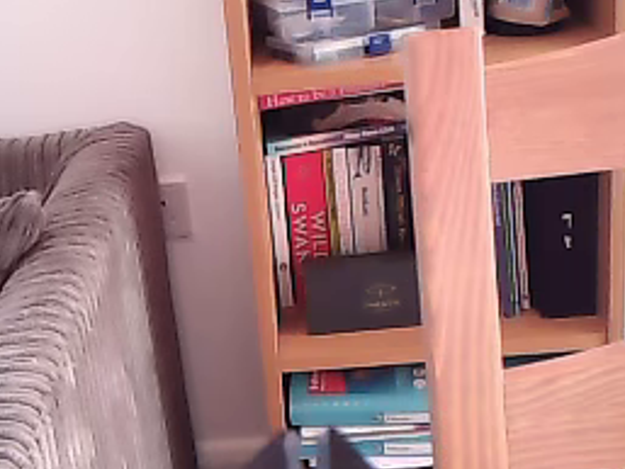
Operator: What's the straight distance from the spot at 161,134 over to the spot at 13,147?
[A] 0.2m [B] 0.3m
Robot: [A]
Operator: How much distance separates the camera from the spot at 594,253?
[A] 1.2m [B] 2.2m [C] 3.7m
Robot: [A]
Operator: The spot at 13,147 — depth?
[A] 3.1m [B] 1.4m
Robot: [B]
Operator: camera to the spot at 181,10 distance pls
[A] 0.7m [B] 0.3m [C] 1.4m [D] 2.9m
Robot: [C]
